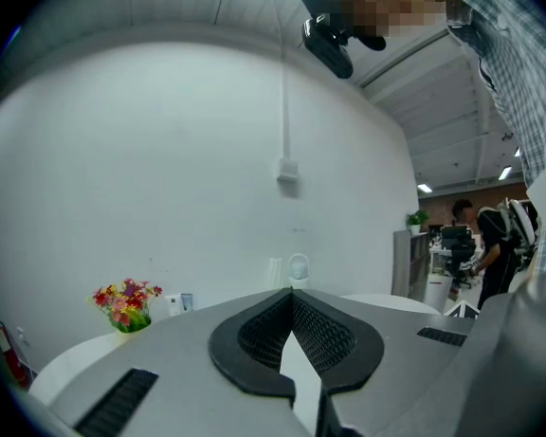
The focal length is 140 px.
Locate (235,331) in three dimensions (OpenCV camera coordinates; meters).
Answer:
(-0.018, 0.052, 0.056)

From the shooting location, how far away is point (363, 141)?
915 millimetres

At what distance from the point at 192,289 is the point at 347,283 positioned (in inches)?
30.99

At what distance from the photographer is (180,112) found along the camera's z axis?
1.571ft

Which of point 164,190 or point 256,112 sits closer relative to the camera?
point 164,190

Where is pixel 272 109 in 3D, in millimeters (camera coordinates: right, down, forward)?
(-13, -565, 638)

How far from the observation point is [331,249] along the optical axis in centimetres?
70.0

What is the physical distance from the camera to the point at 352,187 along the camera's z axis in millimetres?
804

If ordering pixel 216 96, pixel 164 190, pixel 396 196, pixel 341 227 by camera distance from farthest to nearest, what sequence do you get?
pixel 396 196
pixel 341 227
pixel 216 96
pixel 164 190

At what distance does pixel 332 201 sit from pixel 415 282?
4.453 ft

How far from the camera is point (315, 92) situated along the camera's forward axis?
771 mm

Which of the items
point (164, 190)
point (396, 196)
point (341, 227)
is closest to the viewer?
point (164, 190)

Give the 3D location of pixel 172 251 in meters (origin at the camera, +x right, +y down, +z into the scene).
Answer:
(-0.355, 0.116, 0.453)

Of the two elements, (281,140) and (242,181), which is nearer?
(242,181)

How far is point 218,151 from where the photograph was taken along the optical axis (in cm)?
53.4

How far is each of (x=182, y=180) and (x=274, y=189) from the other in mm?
365

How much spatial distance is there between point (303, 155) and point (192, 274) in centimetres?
71.7

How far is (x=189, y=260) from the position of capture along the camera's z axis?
47.1cm

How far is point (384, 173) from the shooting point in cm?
99.8

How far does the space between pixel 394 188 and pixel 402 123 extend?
149.7 cm

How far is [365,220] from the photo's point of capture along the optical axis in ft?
2.722

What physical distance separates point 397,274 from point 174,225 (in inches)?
60.25

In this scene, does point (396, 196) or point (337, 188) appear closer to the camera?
point (337, 188)
